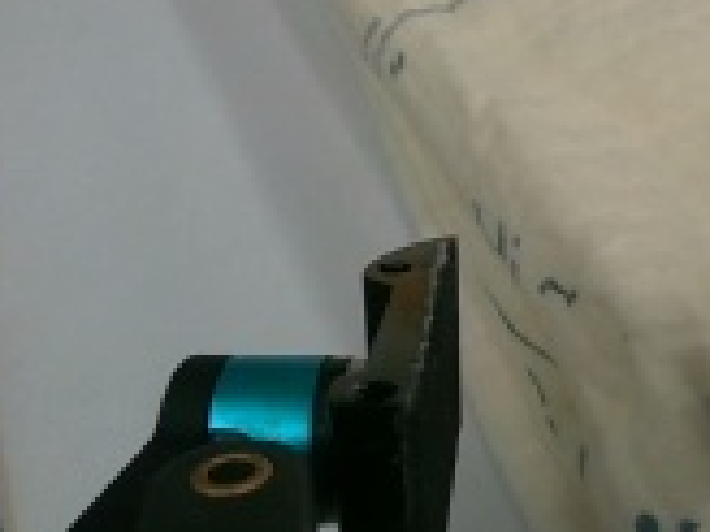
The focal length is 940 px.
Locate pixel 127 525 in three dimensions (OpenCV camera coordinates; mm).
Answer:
(-17, 19, 73)

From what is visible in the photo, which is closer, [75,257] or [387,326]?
[387,326]

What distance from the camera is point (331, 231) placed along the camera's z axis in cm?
17.3

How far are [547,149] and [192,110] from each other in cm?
8.8

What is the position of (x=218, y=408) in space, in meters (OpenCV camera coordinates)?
(-0.011, 0.012, 0.080)

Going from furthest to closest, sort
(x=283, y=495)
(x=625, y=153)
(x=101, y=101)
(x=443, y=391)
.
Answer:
(x=101, y=101) → (x=625, y=153) → (x=443, y=391) → (x=283, y=495)

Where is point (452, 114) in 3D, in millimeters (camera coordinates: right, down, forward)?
(16, -25, 153)

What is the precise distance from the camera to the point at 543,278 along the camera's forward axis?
0.136 meters

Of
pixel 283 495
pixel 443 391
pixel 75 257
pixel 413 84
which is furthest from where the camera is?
pixel 75 257

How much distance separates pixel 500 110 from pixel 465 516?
0.062m

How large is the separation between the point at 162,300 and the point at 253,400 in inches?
3.91

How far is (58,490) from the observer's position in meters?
0.161

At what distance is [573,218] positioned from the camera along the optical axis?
0.437ft

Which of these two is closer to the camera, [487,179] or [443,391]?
[443,391]

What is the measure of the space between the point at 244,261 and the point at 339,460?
10.5 cm

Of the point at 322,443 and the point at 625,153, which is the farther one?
the point at 625,153

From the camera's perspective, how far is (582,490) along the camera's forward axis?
12.8cm

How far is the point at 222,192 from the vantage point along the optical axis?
18.6 centimetres

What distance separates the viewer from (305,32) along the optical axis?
20.5 centimetres

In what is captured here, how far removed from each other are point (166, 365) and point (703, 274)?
9.3 centimetres

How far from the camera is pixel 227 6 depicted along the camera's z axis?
0.218 metres

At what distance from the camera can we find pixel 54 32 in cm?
23.1

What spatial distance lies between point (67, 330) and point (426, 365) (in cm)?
11.5
